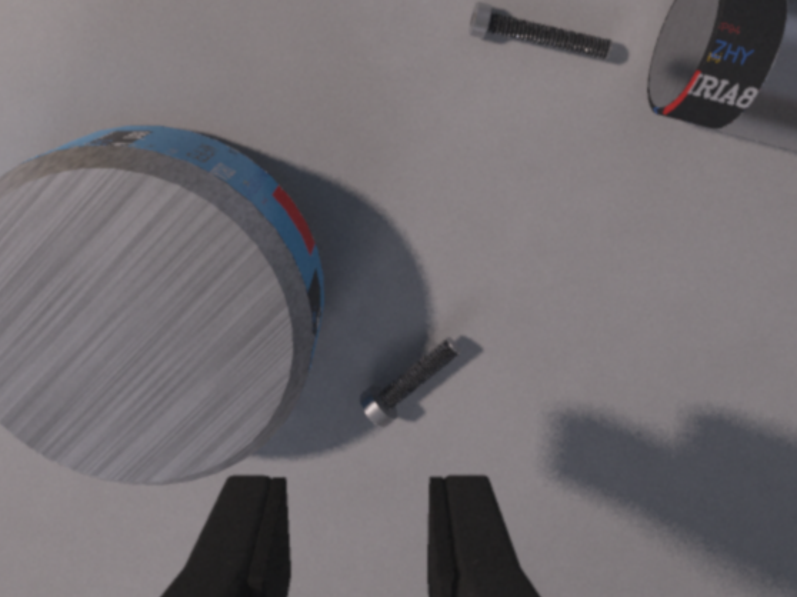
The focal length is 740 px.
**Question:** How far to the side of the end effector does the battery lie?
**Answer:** right: 7.9 centimeters

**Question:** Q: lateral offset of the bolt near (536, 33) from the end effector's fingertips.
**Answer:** right: 4.0 centimeters

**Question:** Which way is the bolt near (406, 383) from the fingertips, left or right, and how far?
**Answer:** right: 1.0 centimeters

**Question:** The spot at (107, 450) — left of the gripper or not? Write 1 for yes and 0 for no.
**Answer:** 1

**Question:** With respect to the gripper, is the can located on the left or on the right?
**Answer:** left

